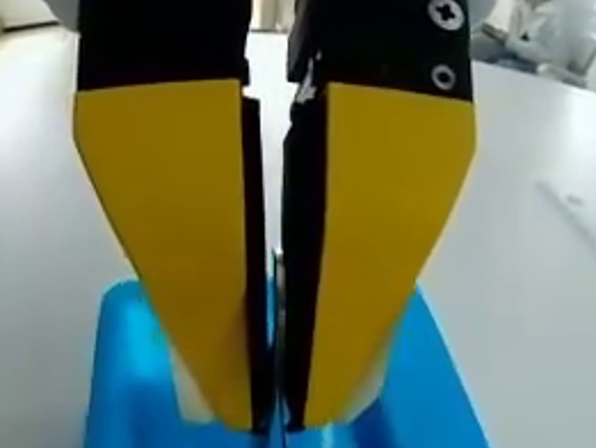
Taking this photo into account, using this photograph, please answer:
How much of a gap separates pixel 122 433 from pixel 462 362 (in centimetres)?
16.5

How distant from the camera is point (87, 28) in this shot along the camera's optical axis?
0.055 metres

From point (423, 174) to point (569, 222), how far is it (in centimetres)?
37.8

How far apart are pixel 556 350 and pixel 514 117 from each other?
1.378 ft

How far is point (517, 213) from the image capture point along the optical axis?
36.1cm

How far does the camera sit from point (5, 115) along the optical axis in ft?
1.372

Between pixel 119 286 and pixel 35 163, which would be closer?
pixel 119 286

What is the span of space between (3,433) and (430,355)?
175 millimetres

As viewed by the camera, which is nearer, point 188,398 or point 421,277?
point 188,398

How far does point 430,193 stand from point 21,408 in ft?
0.630

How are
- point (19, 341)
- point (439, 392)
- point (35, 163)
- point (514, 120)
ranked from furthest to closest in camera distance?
point (514, 120)
point (35, 163)
point (19, 341)
point (439, 392)

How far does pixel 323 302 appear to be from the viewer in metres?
0.061

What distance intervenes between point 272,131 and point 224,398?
37.1 centimetres

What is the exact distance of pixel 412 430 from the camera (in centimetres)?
16.7

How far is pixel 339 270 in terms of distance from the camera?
0.198 ft

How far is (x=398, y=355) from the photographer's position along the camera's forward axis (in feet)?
0.616

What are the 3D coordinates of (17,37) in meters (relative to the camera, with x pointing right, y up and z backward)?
(-2.411, 1.754, -3.537)

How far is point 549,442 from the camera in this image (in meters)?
0.190

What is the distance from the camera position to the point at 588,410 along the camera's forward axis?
20.8cm

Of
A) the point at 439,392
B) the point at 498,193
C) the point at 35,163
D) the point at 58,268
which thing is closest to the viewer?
the point at 439,392

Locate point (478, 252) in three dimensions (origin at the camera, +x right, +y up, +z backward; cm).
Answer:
(12.0, -1.6, -30.7)

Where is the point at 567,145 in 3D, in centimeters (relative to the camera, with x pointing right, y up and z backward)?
(33.8, 11.1, -53.9)

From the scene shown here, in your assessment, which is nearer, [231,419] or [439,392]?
[231,419]
